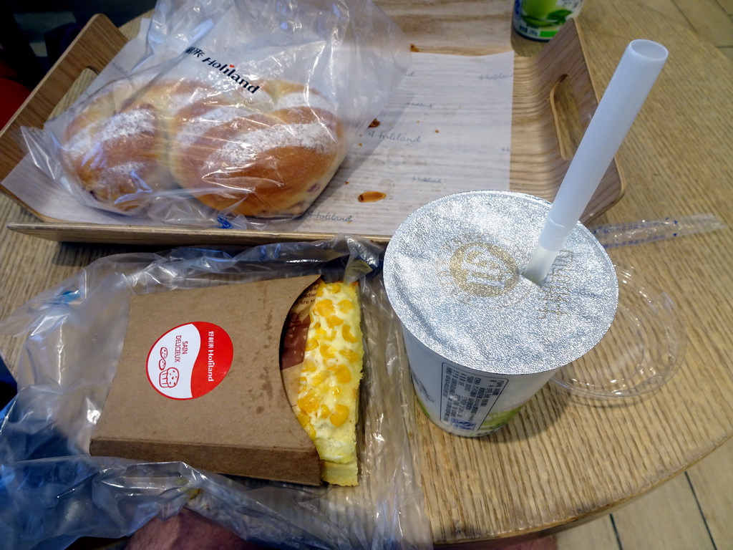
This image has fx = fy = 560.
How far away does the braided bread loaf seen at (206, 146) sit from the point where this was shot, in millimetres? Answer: 382 mm
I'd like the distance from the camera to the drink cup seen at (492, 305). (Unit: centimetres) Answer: 24.2 cm
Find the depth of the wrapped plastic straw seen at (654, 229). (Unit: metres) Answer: 0.379 m
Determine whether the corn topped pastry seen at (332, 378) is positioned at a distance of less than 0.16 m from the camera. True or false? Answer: false
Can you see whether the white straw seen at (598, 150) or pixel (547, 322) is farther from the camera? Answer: pixel (547, 322)
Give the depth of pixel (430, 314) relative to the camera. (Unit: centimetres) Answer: 24.0 cm
